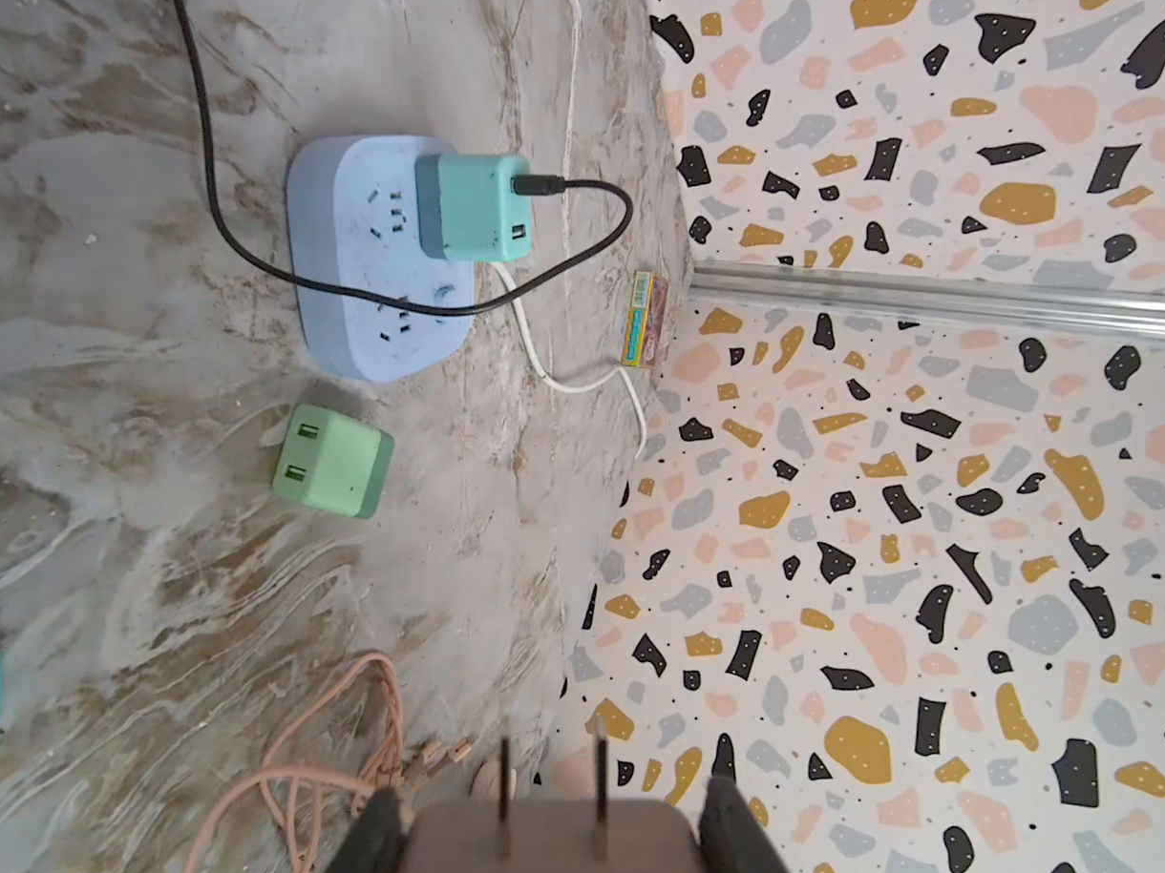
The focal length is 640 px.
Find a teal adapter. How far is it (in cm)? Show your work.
Location: (476, 212)
Edges: (419, 210), (528, 205)
Size in the image = √((528 - 419)² + (210 - 205)²) = 109 px
Physical size ≈ 4.9 cm
Distance = focal length · physical size / size in the image = 640 · 4.9 / 109 = 28.8 cm
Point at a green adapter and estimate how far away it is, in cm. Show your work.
Location: (335, 454)
Edges: (281, 447), (386, 477)
Size in the image = √((386 - 281)² + (477 - 447)²) = 109 px
Physical size ≈ 4.8 cm
Distance = focal length · physical size / size in the image = 640 · 4.8 / 109 = 28.2 cm
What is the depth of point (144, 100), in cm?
20.9
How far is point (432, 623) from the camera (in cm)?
42.7
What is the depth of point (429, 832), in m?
0.083
